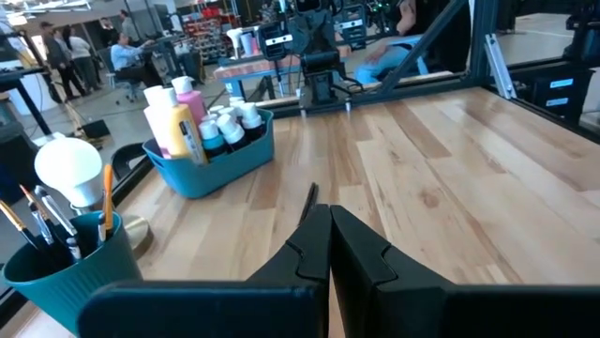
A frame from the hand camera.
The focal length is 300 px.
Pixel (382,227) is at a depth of 34.6 cm.
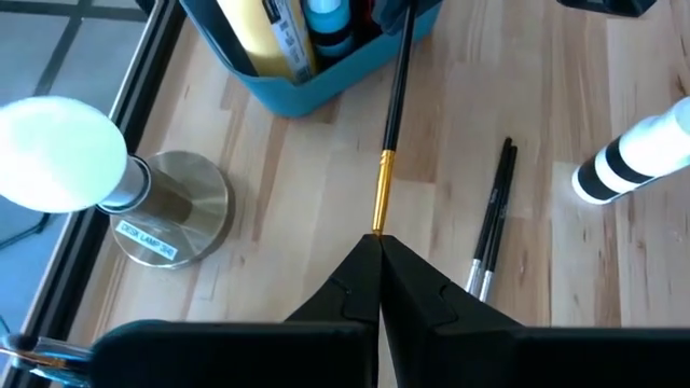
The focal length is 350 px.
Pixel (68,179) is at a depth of 17.0 cm.
